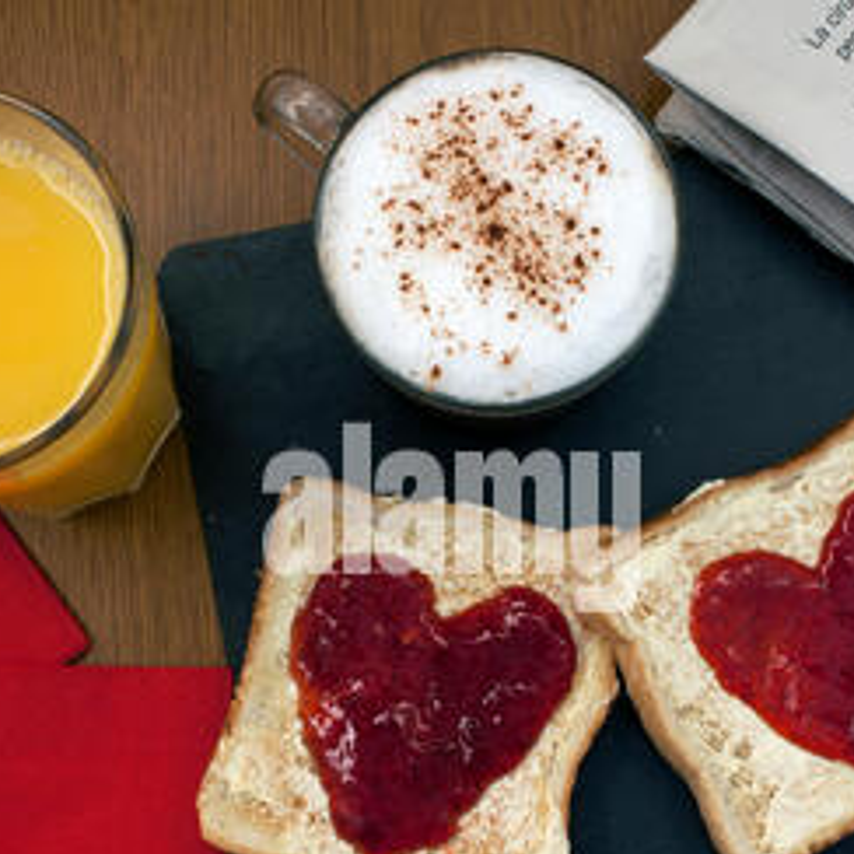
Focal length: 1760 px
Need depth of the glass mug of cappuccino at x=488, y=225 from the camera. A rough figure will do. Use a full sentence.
Seen from the camera, the glass mug of cappuccino at x=488, y=225 lies at a depth of 460 mm.

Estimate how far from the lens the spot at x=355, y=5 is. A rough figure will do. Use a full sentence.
The spot at x=355, y=5 lies at roughly 538 mm from the camera.

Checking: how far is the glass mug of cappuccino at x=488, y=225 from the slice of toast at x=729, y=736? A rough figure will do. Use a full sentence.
Between the glass mug of cappuccino at x=488, y=225 and the slice of toast at x=729, y=736, the distance is 162 mm.

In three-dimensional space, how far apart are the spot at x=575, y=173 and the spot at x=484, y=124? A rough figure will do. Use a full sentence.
Taking depth into account, the spot at x=575, y=173 and the spot at x=484, y=124 are 28 mm apart.

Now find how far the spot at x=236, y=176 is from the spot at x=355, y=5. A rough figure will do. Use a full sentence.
As the crow flies, the spot at x=355, y=5 to the spot at x=236, y=176 is 64 mm.

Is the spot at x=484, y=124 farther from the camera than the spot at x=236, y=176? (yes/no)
no

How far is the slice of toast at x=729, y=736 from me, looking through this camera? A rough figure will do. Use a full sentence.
From the look of it, the slice of toast at x=729, y=736 is 508 mm from the camera.

